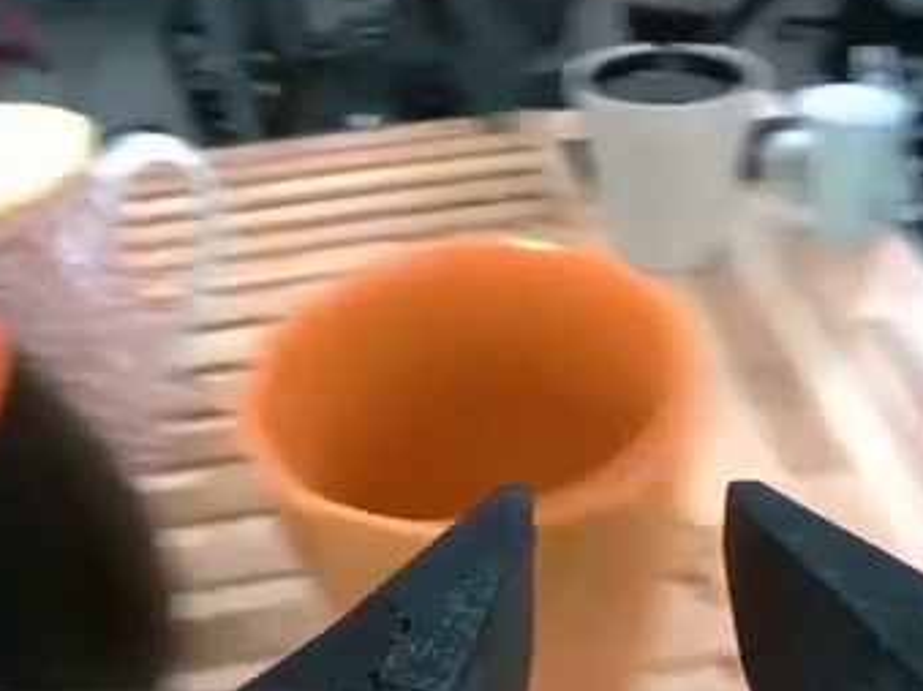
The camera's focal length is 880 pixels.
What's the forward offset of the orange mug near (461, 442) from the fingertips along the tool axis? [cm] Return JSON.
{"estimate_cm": 9.3}
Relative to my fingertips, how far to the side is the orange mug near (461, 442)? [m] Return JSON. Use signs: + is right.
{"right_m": -0.031}
